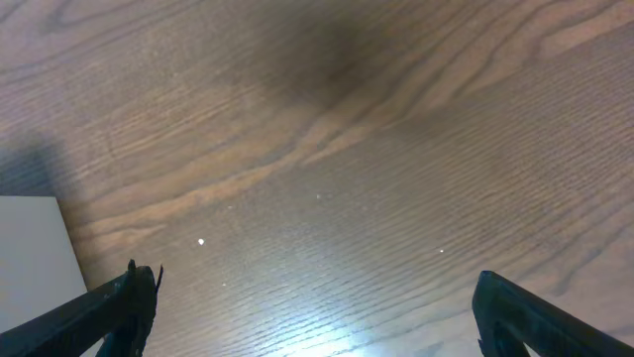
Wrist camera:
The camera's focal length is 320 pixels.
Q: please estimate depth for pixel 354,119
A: 286 mm
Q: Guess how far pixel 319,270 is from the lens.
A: 279 mm
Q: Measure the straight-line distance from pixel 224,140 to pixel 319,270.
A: 146 mm
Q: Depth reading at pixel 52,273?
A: 276 mm
